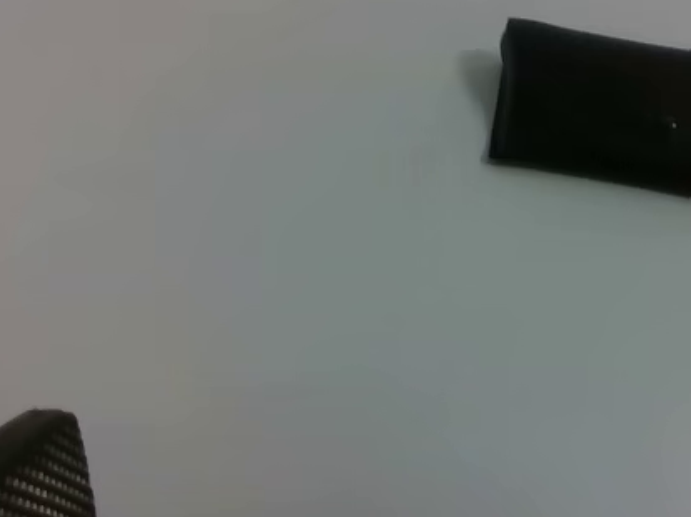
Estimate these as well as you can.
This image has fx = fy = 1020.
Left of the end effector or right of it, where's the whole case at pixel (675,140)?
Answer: It's right for the whole case at pixel (675,140).
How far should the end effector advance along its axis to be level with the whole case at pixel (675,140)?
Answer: Something like 13.9 in.
